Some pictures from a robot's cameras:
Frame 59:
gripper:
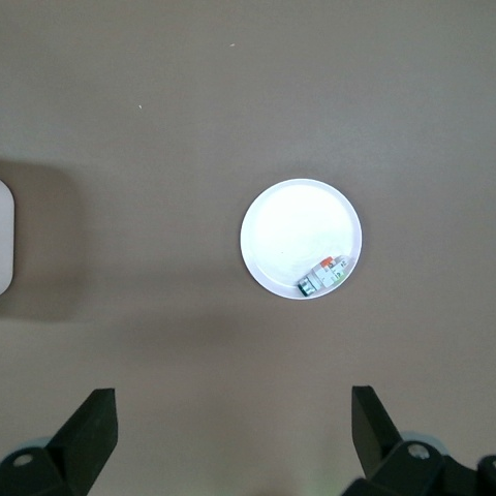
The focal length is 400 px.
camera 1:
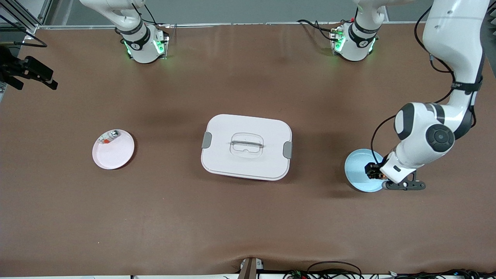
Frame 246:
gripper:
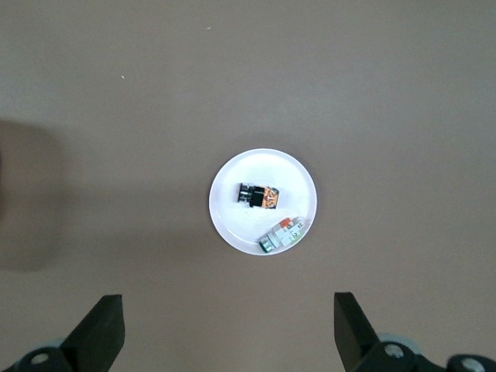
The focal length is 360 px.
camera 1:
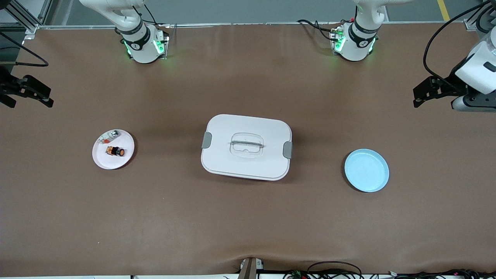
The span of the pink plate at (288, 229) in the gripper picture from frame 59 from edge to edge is 18.7 cm.
